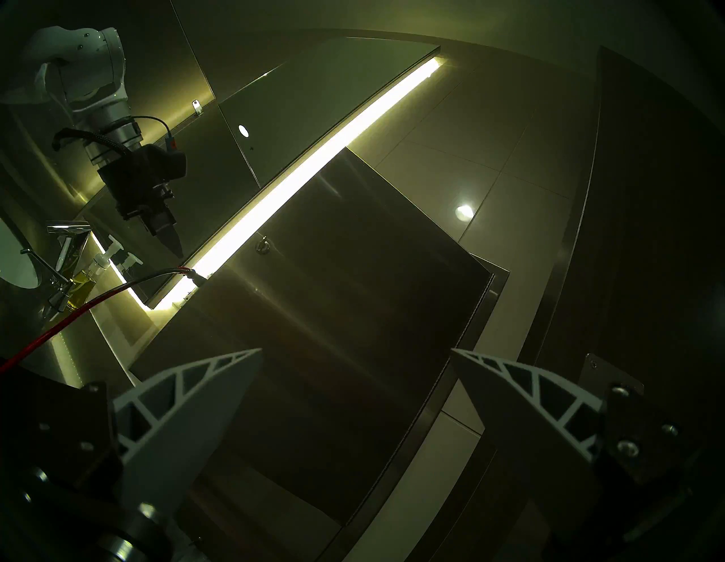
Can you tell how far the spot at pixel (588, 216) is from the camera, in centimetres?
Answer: Around 30.3 centimetres.
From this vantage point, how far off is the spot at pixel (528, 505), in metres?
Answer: The camera is 0.175 metres from the spot at pixel (528, 505).
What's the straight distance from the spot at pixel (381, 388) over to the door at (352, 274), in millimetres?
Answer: Estimated: 190 millimetres.
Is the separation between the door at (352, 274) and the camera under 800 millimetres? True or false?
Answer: true
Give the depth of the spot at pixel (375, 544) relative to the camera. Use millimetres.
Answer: I'd estimate 347 millimetres.
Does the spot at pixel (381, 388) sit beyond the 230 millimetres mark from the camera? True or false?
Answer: true
